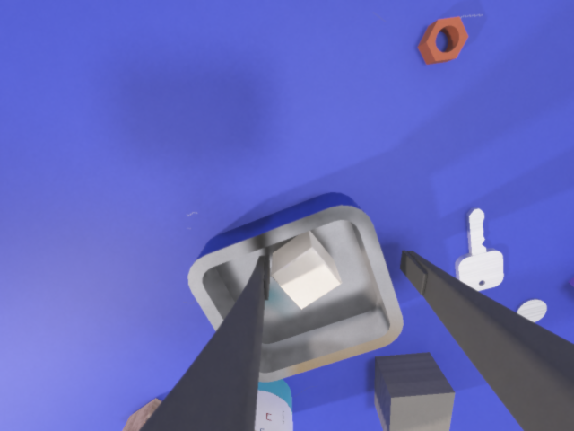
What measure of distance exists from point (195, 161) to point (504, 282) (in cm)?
20.3

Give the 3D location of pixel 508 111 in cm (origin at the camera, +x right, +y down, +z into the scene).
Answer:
(11.3, -5.3, 13.6)

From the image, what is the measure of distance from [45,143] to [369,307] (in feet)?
0.68

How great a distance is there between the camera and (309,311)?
172 millimetres

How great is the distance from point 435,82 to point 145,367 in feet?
0.83

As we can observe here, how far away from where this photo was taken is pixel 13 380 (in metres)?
0.19

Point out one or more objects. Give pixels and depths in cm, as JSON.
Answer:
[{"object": "nut", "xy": [453, 39], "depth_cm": 12.2}, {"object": "key", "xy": [479, 258], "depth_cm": 16.0}, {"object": "coin", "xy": [532, 309], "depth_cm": 17.5}, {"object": "block", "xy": [412, 393], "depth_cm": 16.2}, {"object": "tray", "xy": [327, 318], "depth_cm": 17.4}, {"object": "cube", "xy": [304, 269], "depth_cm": 13.2}]

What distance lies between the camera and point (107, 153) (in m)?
0.14

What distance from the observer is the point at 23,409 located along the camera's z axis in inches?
7.94

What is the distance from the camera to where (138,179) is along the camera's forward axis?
5.72 inches

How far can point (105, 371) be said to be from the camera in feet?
0.62

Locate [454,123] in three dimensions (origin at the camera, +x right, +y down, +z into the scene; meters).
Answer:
(0.087, -0.048, 0.138)

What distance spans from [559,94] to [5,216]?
30.4 centimetres

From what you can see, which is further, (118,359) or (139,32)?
(118,359)

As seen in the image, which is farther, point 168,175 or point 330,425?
point 330,425

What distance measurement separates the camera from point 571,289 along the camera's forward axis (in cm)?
17.2

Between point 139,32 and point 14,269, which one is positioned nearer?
point 139,32

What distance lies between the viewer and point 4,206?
149mm
